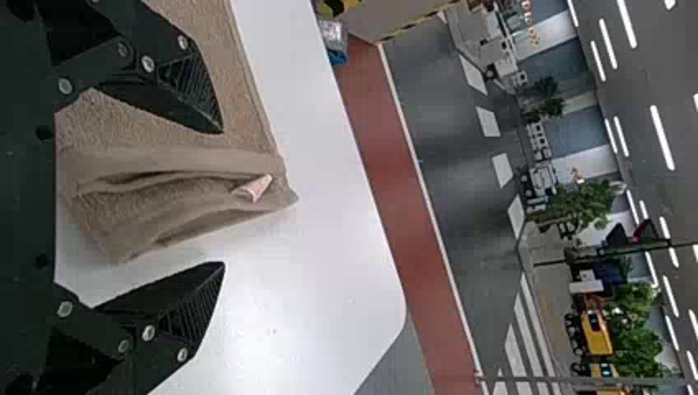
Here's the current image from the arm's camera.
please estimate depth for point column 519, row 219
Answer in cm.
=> about 669.6 centimeters
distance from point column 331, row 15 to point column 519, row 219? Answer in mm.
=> about 5771 millimeters
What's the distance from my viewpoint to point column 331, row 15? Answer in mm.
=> about 2180 millimeters
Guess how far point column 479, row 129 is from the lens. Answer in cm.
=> about 577.3 centimeters
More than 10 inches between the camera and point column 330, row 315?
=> yes
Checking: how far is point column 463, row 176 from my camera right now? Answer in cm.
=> about 424.1 centimeters
